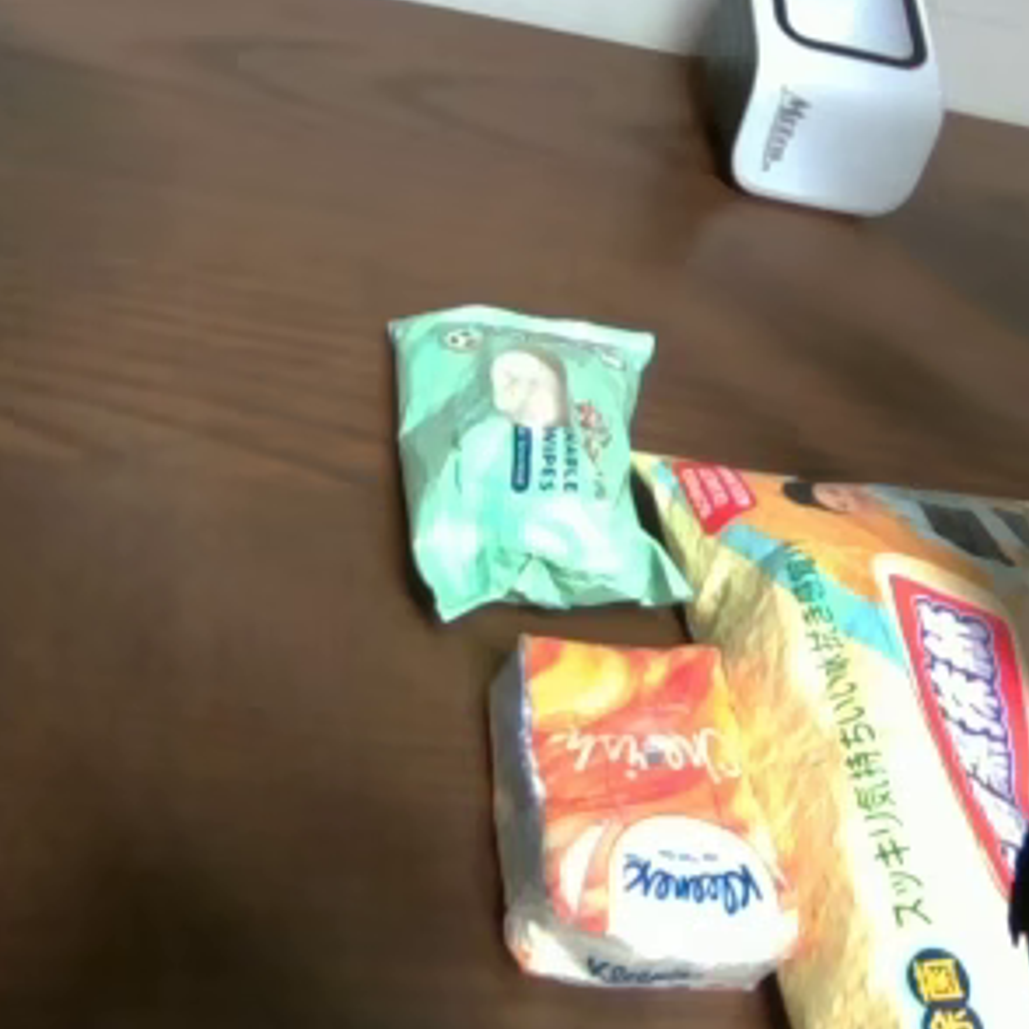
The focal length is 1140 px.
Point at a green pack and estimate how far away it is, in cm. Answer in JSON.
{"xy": [519, 386], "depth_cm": 31.8}
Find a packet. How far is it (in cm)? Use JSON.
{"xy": [645, 883], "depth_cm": 22.6}
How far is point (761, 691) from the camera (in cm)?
25.8
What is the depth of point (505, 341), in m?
0.337
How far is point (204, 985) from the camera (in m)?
0.217
